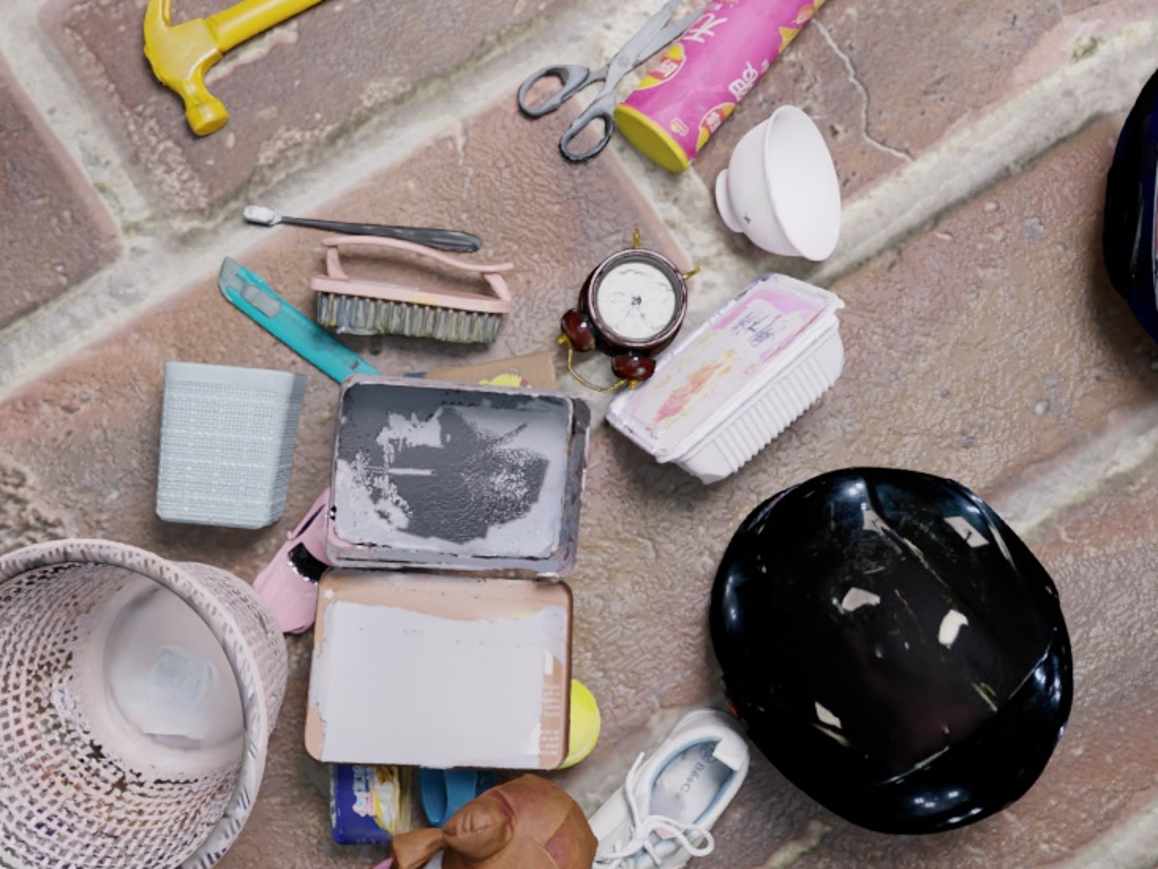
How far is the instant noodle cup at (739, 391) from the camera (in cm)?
105.8
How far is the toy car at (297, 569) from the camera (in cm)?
105.5
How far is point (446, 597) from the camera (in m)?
0.948
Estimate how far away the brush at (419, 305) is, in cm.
107.0
